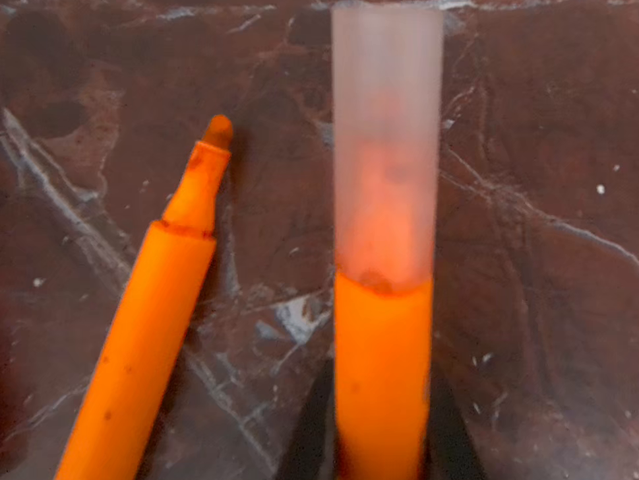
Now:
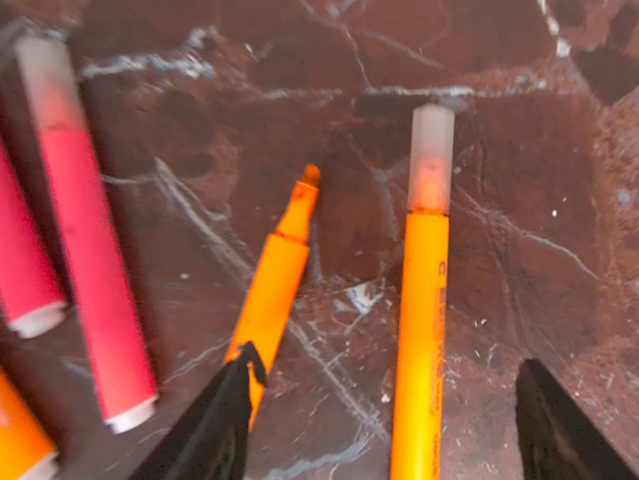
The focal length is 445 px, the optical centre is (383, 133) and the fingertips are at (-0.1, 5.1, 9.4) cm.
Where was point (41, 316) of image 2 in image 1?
out of view
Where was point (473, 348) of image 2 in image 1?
[469, 400]
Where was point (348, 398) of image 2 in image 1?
[274, 473]
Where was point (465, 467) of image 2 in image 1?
out of view
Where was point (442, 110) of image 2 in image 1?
[418, 33]
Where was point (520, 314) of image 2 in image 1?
[545, 347]
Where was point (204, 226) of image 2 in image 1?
[67, 208]
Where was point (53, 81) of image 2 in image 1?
out of view
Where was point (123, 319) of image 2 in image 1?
out of view
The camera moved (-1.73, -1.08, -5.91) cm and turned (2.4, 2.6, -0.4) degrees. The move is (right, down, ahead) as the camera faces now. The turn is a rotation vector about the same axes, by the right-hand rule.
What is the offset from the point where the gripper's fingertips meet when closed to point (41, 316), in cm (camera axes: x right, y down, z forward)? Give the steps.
Match in image 1: out of view, so can't triangulate
Depth ≈ 15.0 cm
Right of the camera ≈ -11.6 cm
Down from the camera ≈ 5.8 cm
From the fingertips = (right, down, depth) - fingertips = (-11.6, 5.8, 15.0) - (-0.1, 5.1, 9.4) = (-11.5, 0.7, 5.6) cm
If I closed now, would that point be between the fingertips? no
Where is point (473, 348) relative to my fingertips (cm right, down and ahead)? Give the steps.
Match in image 1: (469, 400)
Lens distortion: small
With the camera's turn undone = (469, 400) rotated by (-2.4, -2.6, 0.4) degrees = (448, 424)
Disparity in y = 424 - 348 = 76 px
Pixels from centre = 424 - 133 = 291 px
Depth = (focal length * move down - pixels from centre * move ahead) / disparity = (445 * (-1.08) - 291 * (-5.91)) / 76 = (-480.6 - (-1719.81)) / 76 = 1239.21 / 76 = 16.3 cm
Right of the camera ≈ 3.3 cm
Down from the camera ≈ 7.4 cm
From the fingertips = (right, down, depth) - fingertips = (3.3, 7.4, 16.3) - (-0.1, 5.1, 9.4) = (3.4, 2.3, 6.9) cm
If I closed now, would that point be between the fingertips? no
